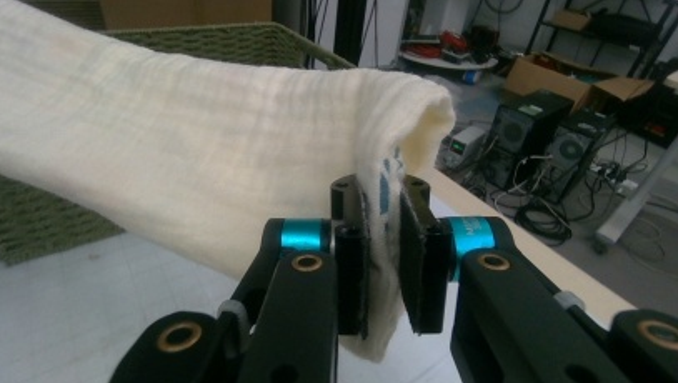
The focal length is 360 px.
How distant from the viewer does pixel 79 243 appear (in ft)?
1.09

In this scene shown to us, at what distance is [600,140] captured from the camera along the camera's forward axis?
1485mm

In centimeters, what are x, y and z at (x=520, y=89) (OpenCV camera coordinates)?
(123.4, -69.6, 244.9)

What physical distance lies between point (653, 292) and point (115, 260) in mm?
1663

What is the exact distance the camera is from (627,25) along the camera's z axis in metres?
2.27

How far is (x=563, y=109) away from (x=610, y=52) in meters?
1.59

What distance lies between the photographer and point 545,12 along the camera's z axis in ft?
8.43

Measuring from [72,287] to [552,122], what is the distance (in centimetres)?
174.8

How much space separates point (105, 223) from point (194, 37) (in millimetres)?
320

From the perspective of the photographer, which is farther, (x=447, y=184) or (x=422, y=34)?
(x=422, y=34)

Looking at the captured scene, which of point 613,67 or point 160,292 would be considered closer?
point 160,292

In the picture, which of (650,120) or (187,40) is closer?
(187,40)

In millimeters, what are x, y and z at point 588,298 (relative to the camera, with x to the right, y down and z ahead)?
(249, 107, 357)

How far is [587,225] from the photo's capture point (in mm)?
1533

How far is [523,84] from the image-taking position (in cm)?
241.8

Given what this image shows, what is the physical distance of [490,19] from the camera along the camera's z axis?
3149 mm

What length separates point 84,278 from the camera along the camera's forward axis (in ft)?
1.01

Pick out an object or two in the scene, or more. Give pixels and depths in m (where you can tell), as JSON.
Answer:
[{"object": "basket", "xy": [237, 39], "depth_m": 0.565}, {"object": "cloth", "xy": [177, 160]}]
